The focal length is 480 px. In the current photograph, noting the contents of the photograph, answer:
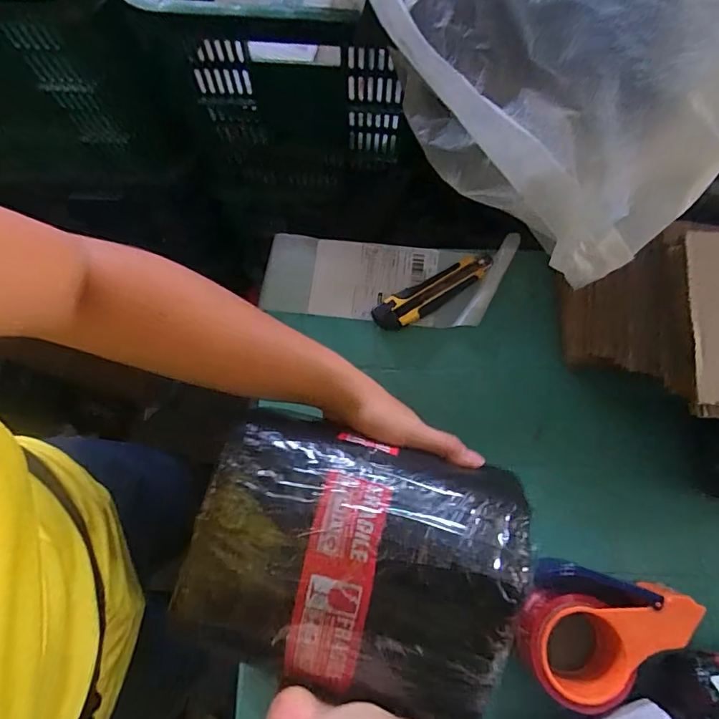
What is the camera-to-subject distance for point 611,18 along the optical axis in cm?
30.6

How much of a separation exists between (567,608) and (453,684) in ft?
0.629

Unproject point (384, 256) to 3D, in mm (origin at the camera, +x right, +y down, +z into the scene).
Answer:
(31, -127, 588)

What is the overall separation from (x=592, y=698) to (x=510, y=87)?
1.712 ft

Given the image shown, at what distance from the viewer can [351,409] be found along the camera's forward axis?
14.41 inches

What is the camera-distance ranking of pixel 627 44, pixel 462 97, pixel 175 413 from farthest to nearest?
pixel 175 413
pixel 462 97
pixel 627 44

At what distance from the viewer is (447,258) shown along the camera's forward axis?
0.585 meters

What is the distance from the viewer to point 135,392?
112.2cm

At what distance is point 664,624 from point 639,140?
0.414 meters

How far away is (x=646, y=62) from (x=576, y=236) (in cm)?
11.1

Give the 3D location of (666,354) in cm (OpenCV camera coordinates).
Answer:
(29.3, -0.4, 45.6)

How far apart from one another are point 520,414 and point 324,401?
0.955 feet

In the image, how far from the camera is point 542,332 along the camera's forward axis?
1.802 feet

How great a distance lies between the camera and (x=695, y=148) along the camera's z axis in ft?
0.997

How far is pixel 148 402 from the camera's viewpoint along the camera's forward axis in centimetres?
113.5

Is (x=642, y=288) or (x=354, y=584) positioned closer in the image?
(x=354, y=584)

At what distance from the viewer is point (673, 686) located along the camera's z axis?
0.436m

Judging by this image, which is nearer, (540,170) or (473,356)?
(540,170)

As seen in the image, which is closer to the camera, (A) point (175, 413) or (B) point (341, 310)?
(B) point (341, 310)

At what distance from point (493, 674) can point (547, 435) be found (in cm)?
30.2

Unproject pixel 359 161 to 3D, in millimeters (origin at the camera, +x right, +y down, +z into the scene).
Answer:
(-1, -278, 671)

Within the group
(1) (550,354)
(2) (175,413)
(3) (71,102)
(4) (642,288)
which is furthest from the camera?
(2) (175,413)

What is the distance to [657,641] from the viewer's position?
17.01 inches
